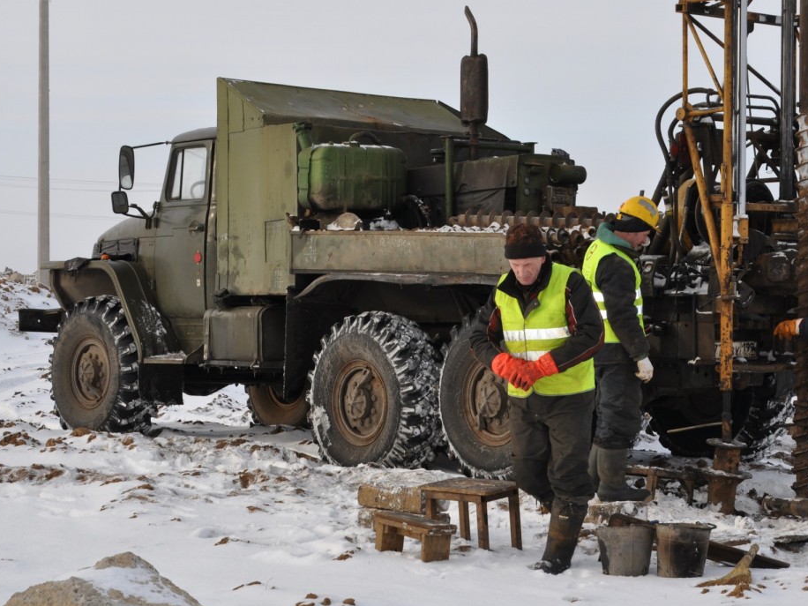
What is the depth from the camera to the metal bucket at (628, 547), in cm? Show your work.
Edges: (598, 550), (652, 550)
Actual size across the line of sight ≈ 26.5 cm
Size in the image = 652 - 598 = 54 px
Focal length ≈ 1270 px
Distance = focal length · actual size / size in the image = 1270 · 26.5 / 54 = 623.2 cm
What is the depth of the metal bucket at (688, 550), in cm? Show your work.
Edges: (656, 528), (713, 528)
Actual size across the line of sight ≈ 28.5 cm
Size in the image = 713 - 656 = 57 px
Distance = focal length · actual size / size in the image = 1270 · 28.5 / 57 = 635.0 cm
